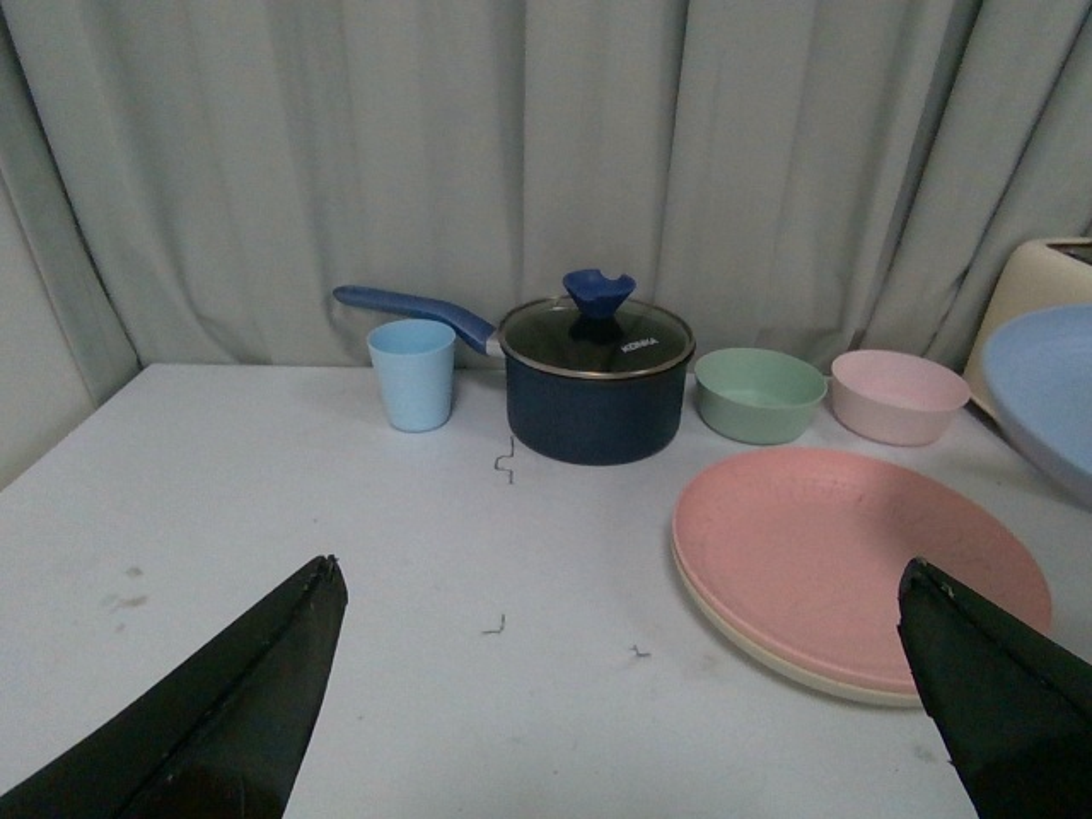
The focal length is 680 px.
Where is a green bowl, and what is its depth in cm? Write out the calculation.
Position in the image: (760, 413)
Edges: (698, 396), (823, 396)
Size in pixels = 823 - 698 = 125 px
Real size ~ 10.9 cm
Depth = focal length * real size / size in pixels = 680 * 10.9 / 125 = 59.3 cm
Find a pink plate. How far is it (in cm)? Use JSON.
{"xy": [797, 538], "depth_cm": 48.5}
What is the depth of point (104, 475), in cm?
55.6
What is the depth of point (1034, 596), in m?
0.412
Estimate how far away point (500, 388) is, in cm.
69.2
